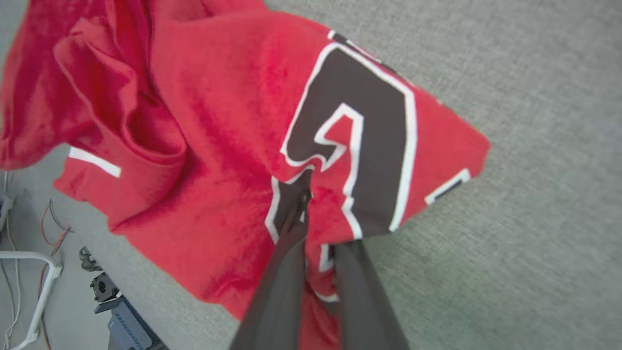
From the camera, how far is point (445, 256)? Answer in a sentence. In camera coordinates, point (445, 256) has a depth of 95 mm.
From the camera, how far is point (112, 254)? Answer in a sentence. In camera coordinates, point (112, 254) has a depth of 187 mm.
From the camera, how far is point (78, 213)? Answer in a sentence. In camera coordinates, point (78, 213) has a depth of 203 mm.
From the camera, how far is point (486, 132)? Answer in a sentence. In camera coordinates, point (486, 132) has a depth of 90 mm.
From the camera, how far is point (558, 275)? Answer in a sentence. In camera coordinates, point (558, 275) has a depth of 83 mm.
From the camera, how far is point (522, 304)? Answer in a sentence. In camera coordinates, point (522, 304) has a depth of 86 mm.
